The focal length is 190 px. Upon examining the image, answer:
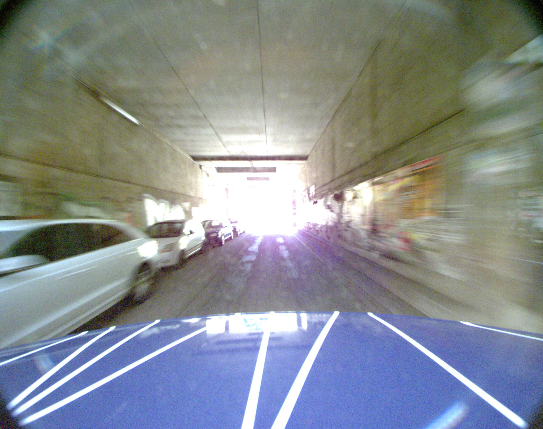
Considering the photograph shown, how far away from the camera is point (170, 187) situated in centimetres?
929

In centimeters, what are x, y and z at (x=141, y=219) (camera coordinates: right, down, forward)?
(-493, 10, 718)

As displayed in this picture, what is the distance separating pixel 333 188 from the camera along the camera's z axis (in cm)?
697

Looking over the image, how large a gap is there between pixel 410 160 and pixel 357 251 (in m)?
2.74

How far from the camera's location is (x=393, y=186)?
348 cm

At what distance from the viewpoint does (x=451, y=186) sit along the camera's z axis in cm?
240

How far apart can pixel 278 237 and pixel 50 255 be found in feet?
39.1

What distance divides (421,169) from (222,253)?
7.67 m

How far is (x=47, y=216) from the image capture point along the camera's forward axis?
13.6ft

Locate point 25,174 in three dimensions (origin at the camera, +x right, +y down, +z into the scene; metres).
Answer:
(-4.93, -0.84, 3.81)

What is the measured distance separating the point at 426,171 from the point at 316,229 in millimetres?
7196

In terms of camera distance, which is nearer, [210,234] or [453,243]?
[453,243]

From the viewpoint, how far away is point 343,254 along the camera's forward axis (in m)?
5.88

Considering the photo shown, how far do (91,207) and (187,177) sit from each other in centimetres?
625

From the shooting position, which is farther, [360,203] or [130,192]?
[130,192]

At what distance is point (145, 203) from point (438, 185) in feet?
28.4

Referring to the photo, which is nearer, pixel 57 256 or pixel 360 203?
pixel 57 256

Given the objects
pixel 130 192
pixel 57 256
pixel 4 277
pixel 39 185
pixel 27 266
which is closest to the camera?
pixel 4 277

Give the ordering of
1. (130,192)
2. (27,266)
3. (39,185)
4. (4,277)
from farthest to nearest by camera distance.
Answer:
(130,192) → (39,185) → (27,266) → (4,277)

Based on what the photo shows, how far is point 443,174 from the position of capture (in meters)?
2.50

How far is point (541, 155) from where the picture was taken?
7594 millimetres

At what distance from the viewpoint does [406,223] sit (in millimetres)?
3231

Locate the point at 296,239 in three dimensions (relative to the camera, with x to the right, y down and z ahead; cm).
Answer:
(153, 148, 1240)
